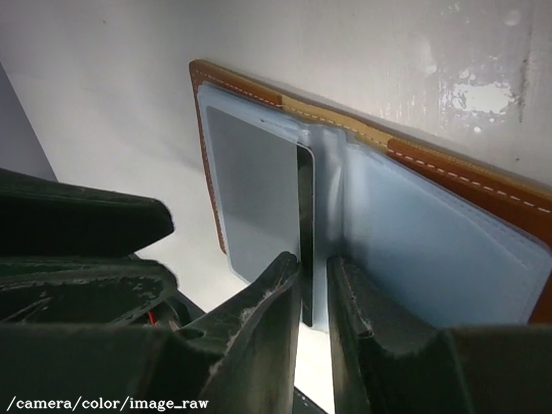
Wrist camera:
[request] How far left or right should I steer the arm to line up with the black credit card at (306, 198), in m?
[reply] Around 0.003 meters to the left.
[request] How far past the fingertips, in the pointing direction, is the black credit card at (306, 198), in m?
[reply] Approx. 0.009 meters.
